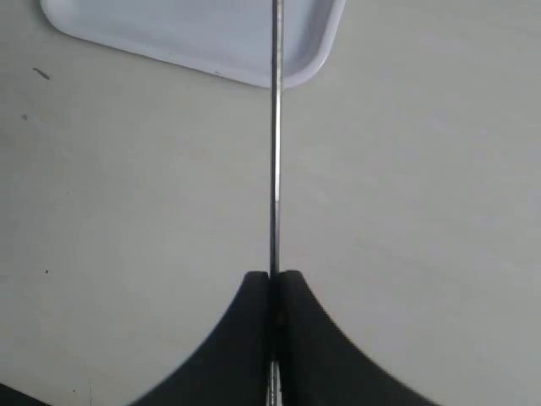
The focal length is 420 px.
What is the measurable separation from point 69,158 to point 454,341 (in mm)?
268

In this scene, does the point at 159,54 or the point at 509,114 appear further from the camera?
the point at 159,54

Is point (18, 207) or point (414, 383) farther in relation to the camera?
point (18, 207)

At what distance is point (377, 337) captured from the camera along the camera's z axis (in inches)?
9.93

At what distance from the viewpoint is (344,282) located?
0.255 meters

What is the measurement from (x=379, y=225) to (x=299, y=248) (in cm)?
5.1

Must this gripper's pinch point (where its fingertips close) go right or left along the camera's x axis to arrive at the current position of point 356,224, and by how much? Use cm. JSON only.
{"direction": "right", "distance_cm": 5.1}

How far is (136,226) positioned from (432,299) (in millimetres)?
190

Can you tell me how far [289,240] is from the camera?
26.0cm

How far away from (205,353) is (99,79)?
0.248 metres

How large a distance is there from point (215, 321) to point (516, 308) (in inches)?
7.03

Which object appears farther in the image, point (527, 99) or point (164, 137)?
point (164, 137)

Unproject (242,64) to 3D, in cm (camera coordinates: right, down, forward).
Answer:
(-1.7, -7.7, 26.2)

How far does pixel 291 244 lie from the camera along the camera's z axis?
0.260m

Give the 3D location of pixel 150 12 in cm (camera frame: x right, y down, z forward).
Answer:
(-7.7, -11.3, 27.2)

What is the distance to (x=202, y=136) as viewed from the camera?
0.879ft

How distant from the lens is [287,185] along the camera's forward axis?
0.850ft

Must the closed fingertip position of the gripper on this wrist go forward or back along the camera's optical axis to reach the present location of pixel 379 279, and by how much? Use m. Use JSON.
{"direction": "forward", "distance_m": 0.131}

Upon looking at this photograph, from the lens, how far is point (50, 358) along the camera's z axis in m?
0.288

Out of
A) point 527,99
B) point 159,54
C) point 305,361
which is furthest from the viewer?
point 159,54

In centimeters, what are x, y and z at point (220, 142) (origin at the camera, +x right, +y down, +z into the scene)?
(-3.2, -2.8, 26.6)

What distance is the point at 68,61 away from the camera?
282mm

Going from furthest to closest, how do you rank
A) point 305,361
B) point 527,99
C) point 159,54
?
point 159,54 → point 527,99 → point 305,361

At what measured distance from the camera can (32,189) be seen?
0.288 meters

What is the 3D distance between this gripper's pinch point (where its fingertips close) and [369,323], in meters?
0.153

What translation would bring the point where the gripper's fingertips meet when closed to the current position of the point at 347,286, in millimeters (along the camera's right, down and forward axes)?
(46, 27, 134)

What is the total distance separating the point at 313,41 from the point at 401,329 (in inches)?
7.14
